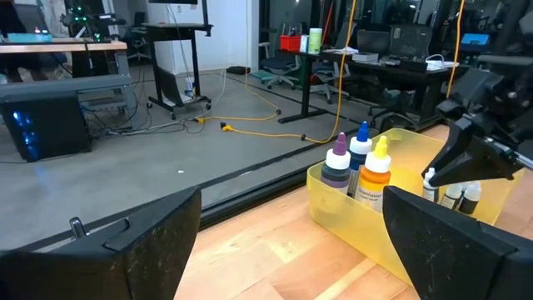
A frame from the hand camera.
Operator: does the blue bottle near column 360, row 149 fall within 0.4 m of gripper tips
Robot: yes
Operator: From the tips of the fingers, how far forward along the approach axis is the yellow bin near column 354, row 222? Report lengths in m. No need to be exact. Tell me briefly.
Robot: The yellow bin near column 354, row 222 is 0.16 m ahead.
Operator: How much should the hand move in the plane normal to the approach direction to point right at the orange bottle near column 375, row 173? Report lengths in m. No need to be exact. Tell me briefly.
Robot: Shift 0.11 m right and 0.07 m down.
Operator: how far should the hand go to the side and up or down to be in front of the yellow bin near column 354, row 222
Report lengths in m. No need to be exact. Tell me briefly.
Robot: 0.08 m right and 0.12 m down, roughly.
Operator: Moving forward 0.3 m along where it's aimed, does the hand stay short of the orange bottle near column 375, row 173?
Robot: no
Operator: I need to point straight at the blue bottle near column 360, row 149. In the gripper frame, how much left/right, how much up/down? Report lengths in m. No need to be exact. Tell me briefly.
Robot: Go 0.11 m right and 0.06 m down.
